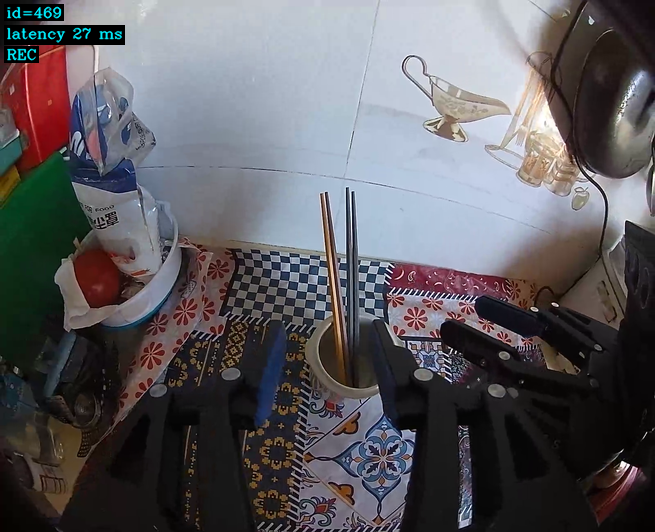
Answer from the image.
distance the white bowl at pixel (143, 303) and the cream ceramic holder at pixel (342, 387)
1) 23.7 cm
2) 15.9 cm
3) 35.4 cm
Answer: 1) 23.7 cm
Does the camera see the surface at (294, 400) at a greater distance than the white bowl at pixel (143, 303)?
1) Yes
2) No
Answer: 1) Yes
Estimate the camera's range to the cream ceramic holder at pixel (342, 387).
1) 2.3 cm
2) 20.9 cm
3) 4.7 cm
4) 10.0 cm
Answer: 2) 20.9 cm
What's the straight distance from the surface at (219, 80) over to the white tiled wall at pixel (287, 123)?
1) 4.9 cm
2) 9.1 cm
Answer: 2) 9.1 cm
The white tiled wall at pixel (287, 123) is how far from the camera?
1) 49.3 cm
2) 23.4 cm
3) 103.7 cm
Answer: 2) 23.4 cm
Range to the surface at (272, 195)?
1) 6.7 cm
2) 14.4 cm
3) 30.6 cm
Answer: 3) 30.6 cm
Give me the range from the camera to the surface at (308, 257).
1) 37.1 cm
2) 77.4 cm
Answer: 1) 37.1 cm
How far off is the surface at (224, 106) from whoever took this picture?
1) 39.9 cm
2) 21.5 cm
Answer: 2) 21.5 cm
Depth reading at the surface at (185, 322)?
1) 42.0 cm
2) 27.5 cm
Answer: 2) 27.5 cm
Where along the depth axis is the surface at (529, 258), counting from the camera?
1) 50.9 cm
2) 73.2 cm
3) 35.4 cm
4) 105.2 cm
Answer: 3) 35.4 cm
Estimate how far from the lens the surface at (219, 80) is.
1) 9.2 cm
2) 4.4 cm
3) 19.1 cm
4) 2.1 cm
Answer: 3) 19.1 cm
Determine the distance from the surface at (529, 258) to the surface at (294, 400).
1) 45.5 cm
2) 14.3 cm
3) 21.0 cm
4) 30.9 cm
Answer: 1) 45.5 cm
